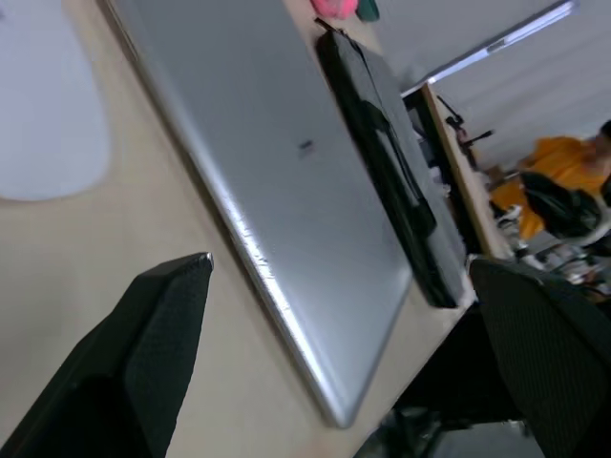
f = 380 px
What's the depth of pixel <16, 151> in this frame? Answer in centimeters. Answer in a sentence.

Pixel <16, 151> appears at a camera distance of 11.5 cm.

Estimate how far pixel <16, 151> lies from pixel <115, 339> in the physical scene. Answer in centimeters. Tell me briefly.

Straight-line distance, pixel <115, 339> to pixel <16, 151>: 9.0 cm.

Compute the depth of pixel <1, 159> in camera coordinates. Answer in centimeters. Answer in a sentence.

Pixel <1, 159> sits 11.1 cm from the camera.

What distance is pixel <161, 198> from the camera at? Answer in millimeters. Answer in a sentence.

Along the camera's viewing axis, pixel <161, 198> is 160 mm out.

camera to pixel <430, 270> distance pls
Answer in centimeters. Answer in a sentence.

Along the camera's viewing axis, pixel <430, 270> is 42.0 cm out.

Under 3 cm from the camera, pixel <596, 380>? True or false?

false

